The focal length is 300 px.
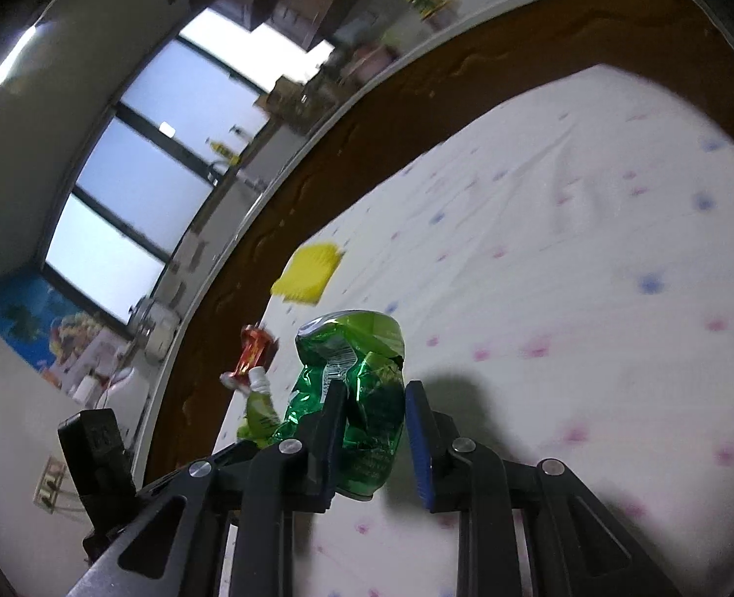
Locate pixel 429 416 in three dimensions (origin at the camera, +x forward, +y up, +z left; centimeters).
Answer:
(8.8, -3.7, -1.9)

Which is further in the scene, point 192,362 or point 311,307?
point 192,362

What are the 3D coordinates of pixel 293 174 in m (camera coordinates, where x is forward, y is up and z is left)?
(1.257, 0.560, 0.330)

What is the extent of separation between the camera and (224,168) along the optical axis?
1579 millimetres

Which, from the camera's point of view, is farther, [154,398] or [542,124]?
[154,398]

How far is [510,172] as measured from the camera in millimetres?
237

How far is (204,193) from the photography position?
67.40 inches

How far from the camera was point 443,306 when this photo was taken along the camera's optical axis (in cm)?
21.6

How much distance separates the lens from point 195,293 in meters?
1.720

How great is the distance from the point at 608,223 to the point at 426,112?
45.83 inches

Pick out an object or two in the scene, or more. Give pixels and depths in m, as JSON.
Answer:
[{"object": "crushed green can", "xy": [355, 381], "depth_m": 0.114}, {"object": "pouch", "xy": [259, 406], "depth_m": 0.208}]

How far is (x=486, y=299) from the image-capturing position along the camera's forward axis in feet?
0.619

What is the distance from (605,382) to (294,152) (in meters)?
1.849

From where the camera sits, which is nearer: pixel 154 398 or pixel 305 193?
pixel 154 398

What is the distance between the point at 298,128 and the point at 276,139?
166 millimetres

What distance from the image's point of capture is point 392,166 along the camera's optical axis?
4.448ft

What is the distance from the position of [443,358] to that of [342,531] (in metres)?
0.139

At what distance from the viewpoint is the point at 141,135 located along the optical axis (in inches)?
55.37
